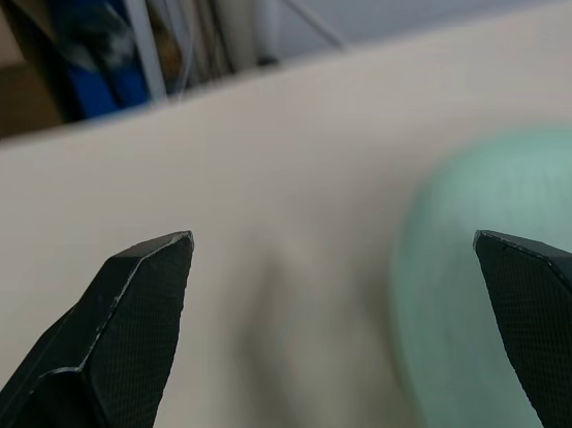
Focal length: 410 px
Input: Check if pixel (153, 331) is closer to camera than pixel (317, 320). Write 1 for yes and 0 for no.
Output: 1
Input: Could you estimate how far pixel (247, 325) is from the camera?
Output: about 13.1 centimeters
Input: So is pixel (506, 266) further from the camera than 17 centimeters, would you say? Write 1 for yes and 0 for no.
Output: 0
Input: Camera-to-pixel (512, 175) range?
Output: about 16.9 centimeters
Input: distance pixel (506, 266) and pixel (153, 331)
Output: about 7.4 centimeters
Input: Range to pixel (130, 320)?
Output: about 6.9 centimeters
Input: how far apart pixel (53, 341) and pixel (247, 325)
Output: about 7.5 centimeters
